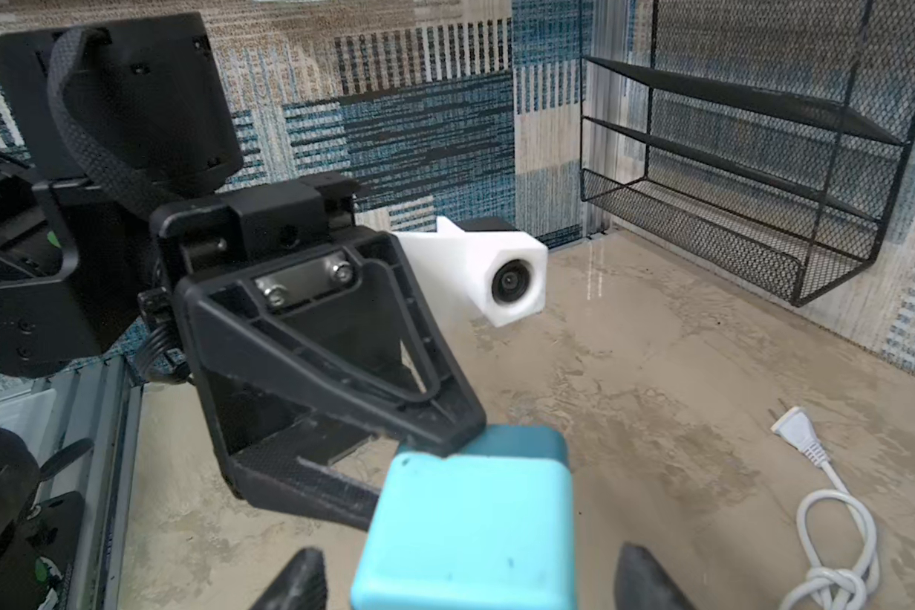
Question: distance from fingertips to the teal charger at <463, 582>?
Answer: 8 millimeters

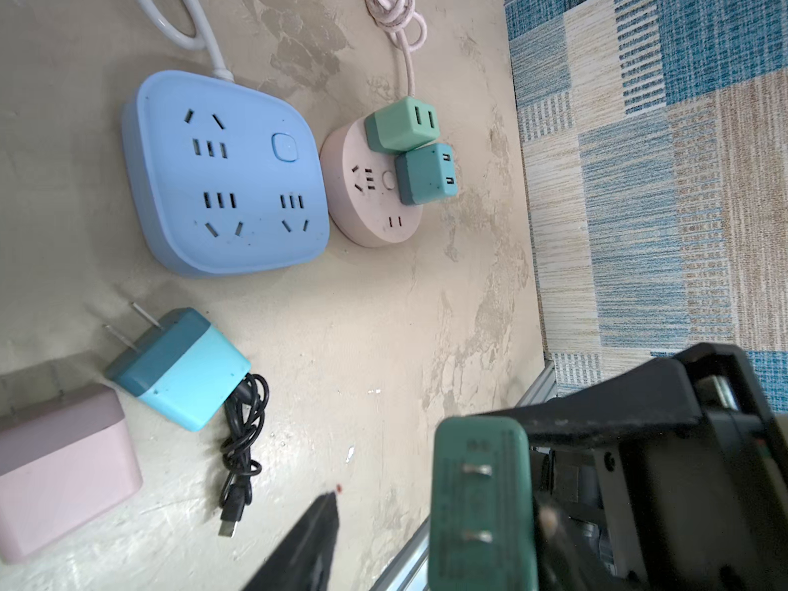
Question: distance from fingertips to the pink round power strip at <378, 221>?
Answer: 209 millimeters

